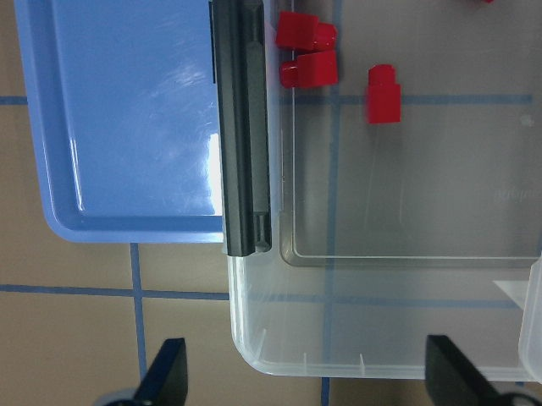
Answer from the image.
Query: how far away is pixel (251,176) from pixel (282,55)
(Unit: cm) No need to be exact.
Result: 19 cm
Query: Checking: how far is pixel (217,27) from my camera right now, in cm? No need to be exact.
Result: 26 cm
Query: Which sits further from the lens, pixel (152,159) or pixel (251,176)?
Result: Pixel (152,159)
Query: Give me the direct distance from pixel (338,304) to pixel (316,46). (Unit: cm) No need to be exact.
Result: 28 cm
